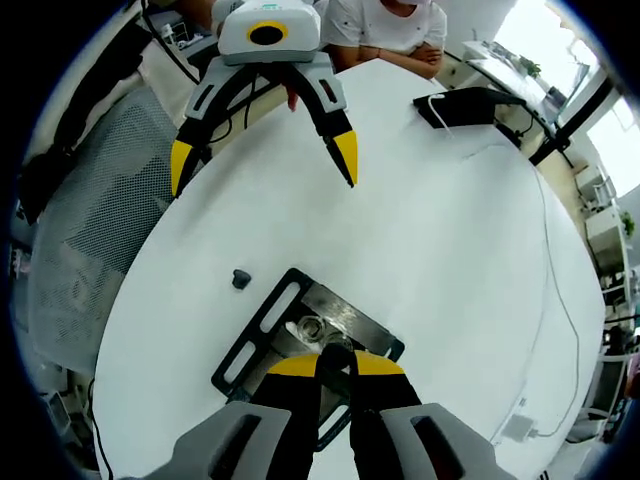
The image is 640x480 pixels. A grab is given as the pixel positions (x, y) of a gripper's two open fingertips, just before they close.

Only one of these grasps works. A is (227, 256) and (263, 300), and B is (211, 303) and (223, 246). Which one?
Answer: A

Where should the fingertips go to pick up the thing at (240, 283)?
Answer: [[236, 299], [250, 262]]

